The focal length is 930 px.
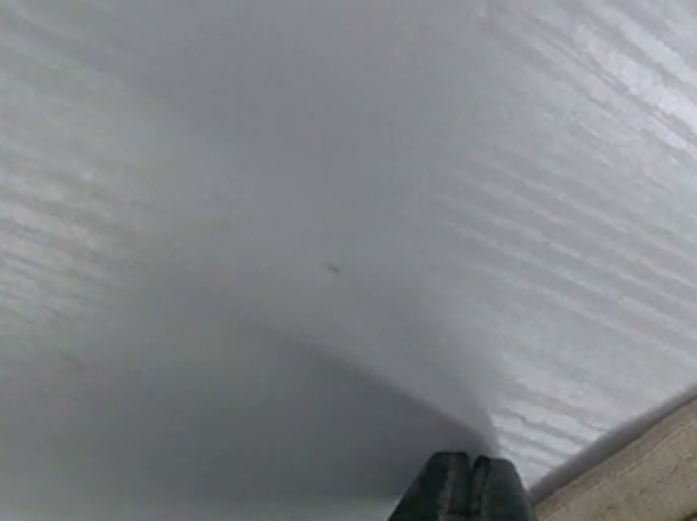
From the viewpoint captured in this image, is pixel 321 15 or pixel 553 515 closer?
pixel 321 15

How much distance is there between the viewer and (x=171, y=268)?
134mm

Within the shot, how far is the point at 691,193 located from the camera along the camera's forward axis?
13.5 cm

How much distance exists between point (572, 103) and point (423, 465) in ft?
0.197

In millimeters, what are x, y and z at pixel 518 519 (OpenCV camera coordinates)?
(20, 31, 107)

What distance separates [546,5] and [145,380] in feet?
0.251

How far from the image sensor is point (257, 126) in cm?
12.9

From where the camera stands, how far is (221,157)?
13.0 centimetres

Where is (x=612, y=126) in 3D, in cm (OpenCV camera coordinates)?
(3.8, -1.9, 13.2)

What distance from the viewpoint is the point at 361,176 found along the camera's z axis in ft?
0.432

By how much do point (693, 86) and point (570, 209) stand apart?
2.5 centimetres

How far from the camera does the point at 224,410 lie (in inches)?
5.54

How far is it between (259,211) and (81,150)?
0.077ft

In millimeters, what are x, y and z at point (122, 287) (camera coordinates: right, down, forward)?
(-30, 4, 134)

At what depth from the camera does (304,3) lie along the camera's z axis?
4.92 inches

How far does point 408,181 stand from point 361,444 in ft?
0.136

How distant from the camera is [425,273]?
0.136 m

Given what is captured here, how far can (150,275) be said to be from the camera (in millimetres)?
134
